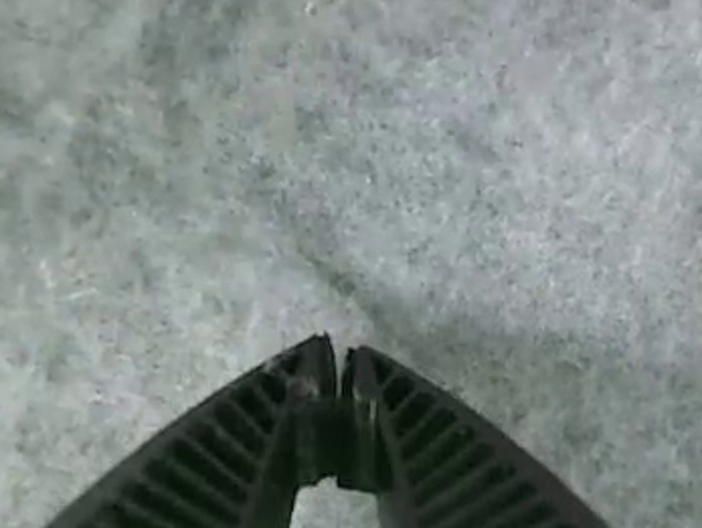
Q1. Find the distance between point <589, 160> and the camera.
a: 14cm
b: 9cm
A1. a

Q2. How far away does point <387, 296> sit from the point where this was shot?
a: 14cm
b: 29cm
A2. a

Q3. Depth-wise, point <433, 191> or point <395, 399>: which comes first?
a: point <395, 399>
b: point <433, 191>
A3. a

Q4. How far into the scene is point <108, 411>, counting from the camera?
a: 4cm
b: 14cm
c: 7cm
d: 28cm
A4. b

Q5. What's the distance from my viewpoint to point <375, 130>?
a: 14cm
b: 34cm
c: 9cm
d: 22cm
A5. a

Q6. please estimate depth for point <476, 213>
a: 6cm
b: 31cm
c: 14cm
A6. c

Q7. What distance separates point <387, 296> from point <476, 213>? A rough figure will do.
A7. 2cm

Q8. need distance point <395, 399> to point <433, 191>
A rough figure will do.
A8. 4cm

